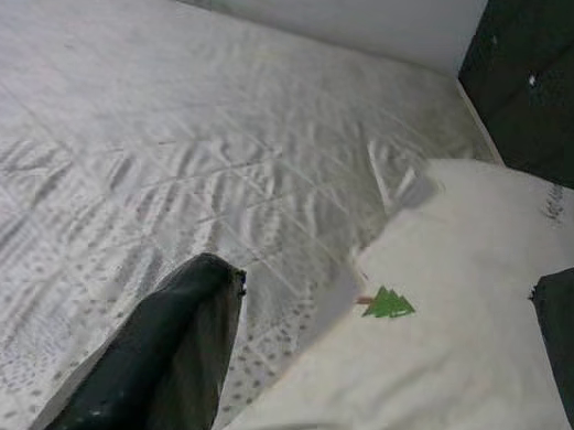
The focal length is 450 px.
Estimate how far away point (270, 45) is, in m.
1.140
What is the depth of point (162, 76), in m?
0.881
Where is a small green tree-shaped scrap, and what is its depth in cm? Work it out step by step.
Pixel: (387, 303)
Edge pixels: (356, 302), (410, 302)
Size in the image = 410 - 356 = 54 px
Real size: about 5.2 cm
Depth = focal length * real size / size in the image = 450 * 5.2 / 54 = 43.3 cm
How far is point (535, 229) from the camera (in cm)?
51.6
